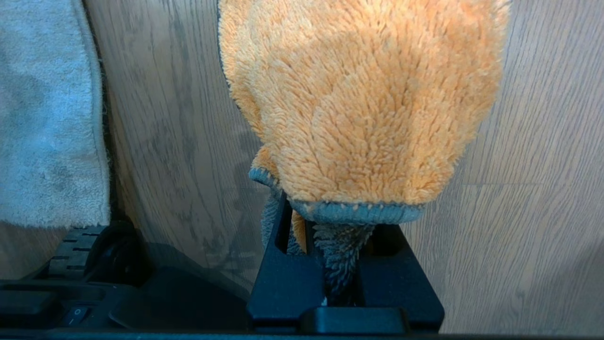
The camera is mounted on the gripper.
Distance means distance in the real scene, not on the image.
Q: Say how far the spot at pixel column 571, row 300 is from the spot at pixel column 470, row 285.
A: Approximately 191 mm.
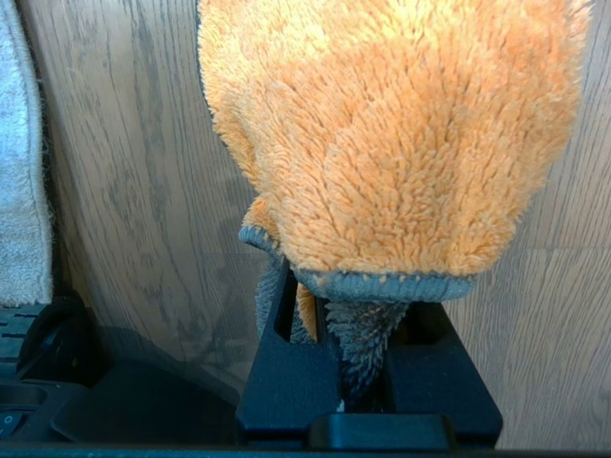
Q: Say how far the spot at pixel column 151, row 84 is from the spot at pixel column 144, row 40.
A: Approximately 42 mm.
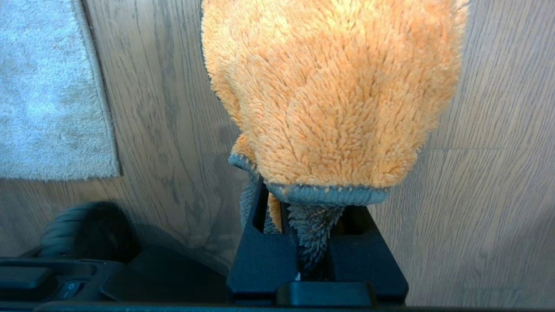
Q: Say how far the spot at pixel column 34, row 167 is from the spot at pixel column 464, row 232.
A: Approximately 784 mm.
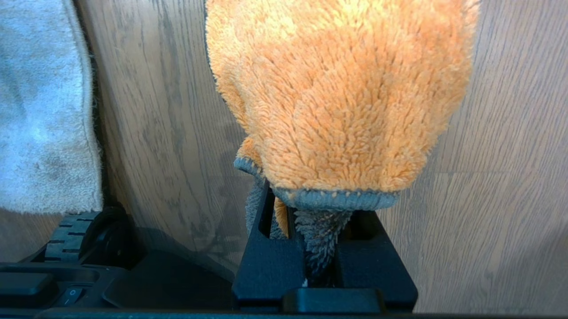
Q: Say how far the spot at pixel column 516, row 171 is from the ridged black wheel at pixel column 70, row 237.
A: Approximately 715 mm.
